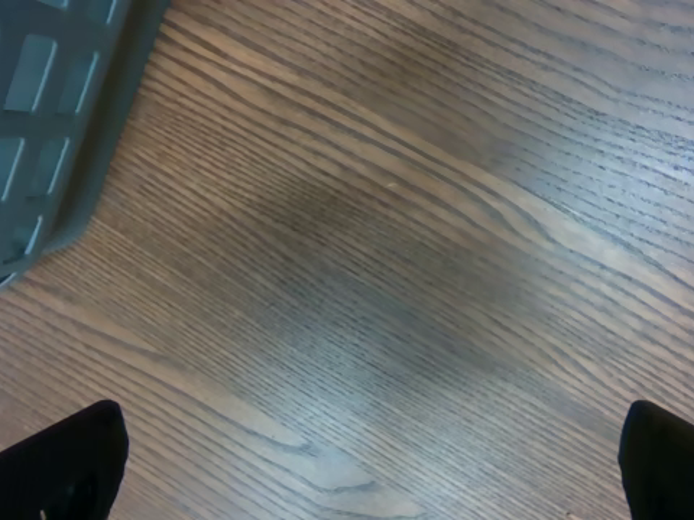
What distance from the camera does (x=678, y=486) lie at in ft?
0.23

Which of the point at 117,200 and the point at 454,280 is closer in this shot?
the point at 454,280

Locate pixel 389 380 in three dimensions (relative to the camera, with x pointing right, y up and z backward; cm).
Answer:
(2.1, -5.8, -22.6)

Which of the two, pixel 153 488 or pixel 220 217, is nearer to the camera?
pixel 220 217

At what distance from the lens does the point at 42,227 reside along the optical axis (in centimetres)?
20.7

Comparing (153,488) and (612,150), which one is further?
(153,488)

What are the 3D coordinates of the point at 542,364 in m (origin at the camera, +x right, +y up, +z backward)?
(0.088, -0.047, -0.207)

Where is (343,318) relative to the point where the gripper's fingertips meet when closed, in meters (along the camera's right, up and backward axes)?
(-0.005, 0.006, -0.131)

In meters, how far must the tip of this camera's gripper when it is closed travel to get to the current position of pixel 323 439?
0.16

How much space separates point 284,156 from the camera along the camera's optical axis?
219mm

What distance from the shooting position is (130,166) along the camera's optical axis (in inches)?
9.46

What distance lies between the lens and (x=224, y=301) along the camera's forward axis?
241 millimetres

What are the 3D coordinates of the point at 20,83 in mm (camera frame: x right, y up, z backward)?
(-114, 62, -169)

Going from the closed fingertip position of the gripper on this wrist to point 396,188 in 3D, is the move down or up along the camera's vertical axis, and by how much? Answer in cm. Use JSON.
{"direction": "up", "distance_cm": 6.6}

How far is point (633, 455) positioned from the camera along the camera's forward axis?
3.21 inches

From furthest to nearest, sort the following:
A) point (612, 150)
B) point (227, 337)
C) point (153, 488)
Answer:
point (153, 488) → point (227, 337) → point (612, 150)

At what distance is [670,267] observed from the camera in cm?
18.6

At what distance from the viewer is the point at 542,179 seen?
19.3 centimetres

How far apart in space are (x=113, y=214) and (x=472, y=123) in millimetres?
185

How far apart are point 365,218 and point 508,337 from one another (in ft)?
0.28

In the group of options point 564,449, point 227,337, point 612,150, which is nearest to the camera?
point 612,150

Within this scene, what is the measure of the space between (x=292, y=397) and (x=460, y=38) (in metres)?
0.19

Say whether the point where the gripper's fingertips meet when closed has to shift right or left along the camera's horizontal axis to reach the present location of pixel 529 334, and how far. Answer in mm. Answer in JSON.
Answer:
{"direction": "right", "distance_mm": 78}

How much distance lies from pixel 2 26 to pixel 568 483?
277 millimetres

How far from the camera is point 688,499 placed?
0.07 meters

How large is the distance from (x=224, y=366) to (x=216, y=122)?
12.3 centimetres

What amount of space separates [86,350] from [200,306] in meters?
0.08
